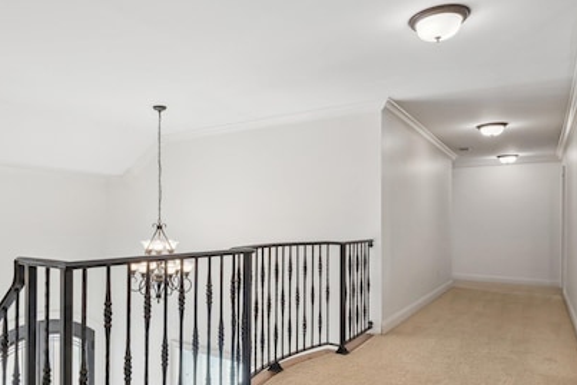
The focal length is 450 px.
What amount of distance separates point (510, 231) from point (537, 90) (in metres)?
4.72

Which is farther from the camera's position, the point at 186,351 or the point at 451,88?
the point at 186,351

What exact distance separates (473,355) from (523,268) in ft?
17.4

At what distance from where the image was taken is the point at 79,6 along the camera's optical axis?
2.48 m

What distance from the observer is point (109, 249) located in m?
6.68

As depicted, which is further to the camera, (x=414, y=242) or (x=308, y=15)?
(x=414, y=242)

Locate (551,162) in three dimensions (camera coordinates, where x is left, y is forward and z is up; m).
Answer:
(-4.40, 8.37, 0.48)

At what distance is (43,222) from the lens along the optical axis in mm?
5696

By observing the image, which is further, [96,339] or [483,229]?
[483,229]

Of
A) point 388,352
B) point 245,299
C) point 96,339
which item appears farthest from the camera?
point 96,339

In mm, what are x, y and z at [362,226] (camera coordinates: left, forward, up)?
(-728, 4685, -360)

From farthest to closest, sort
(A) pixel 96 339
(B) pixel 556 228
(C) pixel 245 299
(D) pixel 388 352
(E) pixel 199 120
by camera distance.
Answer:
(B) pixel 556 228
(A) pixel 96 339
(E) pixel 199 120
(D) pixel 388 352
(C) pixel 245 299

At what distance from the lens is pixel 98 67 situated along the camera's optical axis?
3.44 meters

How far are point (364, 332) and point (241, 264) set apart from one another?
2101mm

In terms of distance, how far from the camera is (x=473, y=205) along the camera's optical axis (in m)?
8.92

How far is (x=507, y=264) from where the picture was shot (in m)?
8.56

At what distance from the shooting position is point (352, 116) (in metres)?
4.80

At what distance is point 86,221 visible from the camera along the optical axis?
20.8ft

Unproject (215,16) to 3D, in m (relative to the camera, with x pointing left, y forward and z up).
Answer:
(0.45, 2.70, 1.04)

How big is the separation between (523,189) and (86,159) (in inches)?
290

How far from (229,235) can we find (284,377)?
268 centimetres

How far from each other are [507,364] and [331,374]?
142cm

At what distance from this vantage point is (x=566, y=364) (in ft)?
11.9
